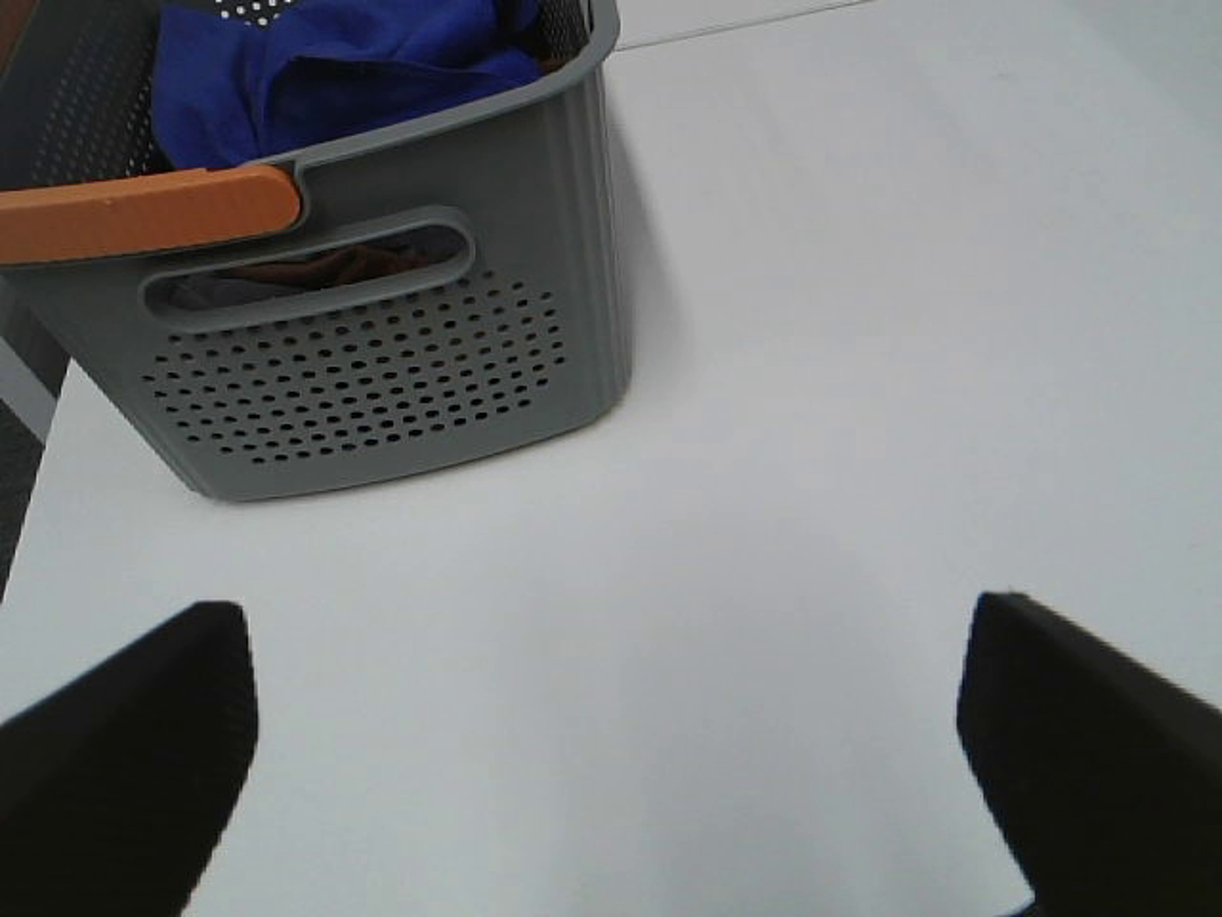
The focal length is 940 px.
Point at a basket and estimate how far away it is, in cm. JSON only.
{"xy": [489, 348], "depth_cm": 39.9}
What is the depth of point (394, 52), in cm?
54.4
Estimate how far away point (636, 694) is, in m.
0.379
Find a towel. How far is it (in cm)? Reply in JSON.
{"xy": [340, 67], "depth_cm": 48.7}
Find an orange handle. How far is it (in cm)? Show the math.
Location: (197, 205)
Endpoints: (143, 177), (152, 249)
Apparent size = sqrt((152 - 143)^2 + (249 - 177)^2) = 73 px
Actual size ≈ 2.4 cm
Depth = focal length * actual size / apparent size = 940 * 2.4 / 73 = 30.9 cm
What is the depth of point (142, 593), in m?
0.437
